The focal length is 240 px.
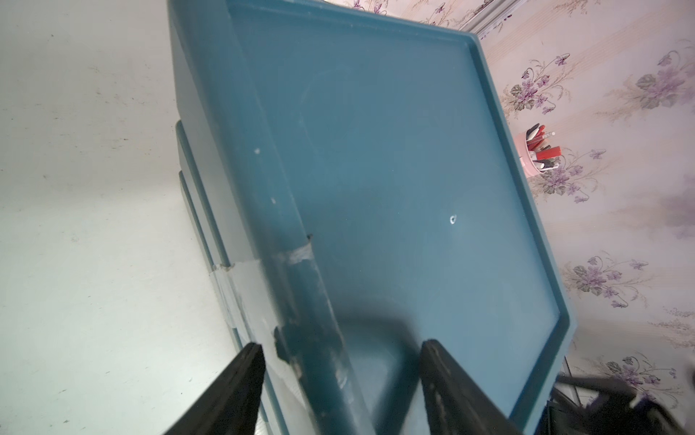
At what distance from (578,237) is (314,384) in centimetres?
78.0

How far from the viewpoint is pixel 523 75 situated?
61.1cm

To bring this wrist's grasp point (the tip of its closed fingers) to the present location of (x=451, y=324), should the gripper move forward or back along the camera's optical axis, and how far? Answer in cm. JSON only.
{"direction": "forward", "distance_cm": 2.1}

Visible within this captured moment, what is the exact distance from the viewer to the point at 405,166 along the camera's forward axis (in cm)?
11.9

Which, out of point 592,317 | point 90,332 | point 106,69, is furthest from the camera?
point 592,317

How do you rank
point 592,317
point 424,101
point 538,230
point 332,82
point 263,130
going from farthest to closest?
point 592,317 > point 538,230 > point 424,101 > point 332,82 > point 263,130

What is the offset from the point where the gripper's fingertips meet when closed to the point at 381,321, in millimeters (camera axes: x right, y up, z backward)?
(15, 11, -2)

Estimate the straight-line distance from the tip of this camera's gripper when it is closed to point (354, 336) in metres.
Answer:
0.011

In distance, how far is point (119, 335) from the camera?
0.689 ft

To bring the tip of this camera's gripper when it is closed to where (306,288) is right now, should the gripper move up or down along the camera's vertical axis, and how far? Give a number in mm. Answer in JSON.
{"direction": "up", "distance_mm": 31}

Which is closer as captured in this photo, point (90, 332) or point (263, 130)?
point (263, 130)

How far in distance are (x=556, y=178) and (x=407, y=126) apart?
0.688m

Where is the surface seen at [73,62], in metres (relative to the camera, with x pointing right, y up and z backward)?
(-0.252, 0.133, -0.227)

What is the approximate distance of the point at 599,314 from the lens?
0.587 meters

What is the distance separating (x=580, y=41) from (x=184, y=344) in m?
0.866

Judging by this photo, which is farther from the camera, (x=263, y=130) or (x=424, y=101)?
(x=424, y=101)

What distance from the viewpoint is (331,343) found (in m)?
0.069

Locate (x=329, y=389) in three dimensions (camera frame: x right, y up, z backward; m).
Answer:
(-0.004, -0.045, -0.067)

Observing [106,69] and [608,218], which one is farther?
[608,218]

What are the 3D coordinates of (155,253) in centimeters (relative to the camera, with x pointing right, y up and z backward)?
(-18.0, -3.5, -23.3)

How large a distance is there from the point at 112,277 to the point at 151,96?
172 mm

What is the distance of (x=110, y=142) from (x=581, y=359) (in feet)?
3.343

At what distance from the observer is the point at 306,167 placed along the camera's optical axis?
88mm

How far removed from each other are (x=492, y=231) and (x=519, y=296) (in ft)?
0.136

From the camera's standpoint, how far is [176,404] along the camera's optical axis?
0.221 m

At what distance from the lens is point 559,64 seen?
0.558m

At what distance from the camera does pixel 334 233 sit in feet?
0.298
